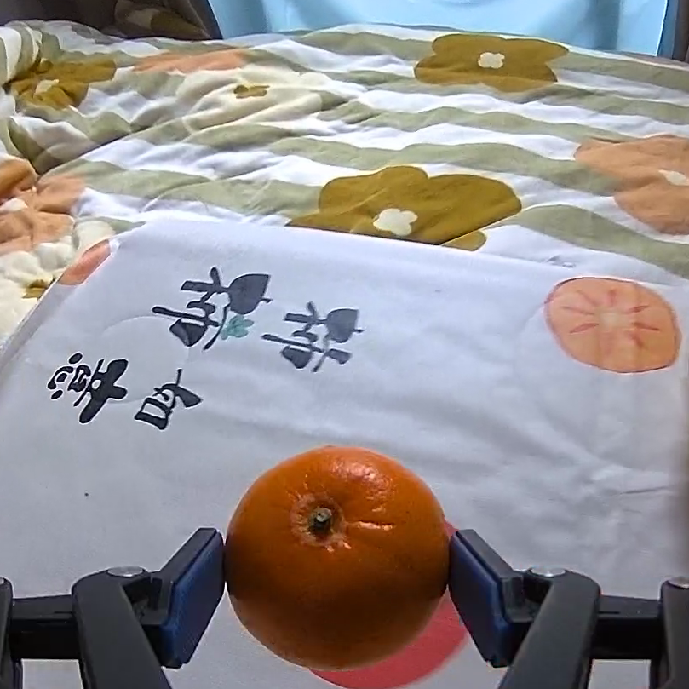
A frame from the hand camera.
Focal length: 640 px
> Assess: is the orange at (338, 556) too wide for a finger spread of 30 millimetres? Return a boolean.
true
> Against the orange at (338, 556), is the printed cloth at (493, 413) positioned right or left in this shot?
right
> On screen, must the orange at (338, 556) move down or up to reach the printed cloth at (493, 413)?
up
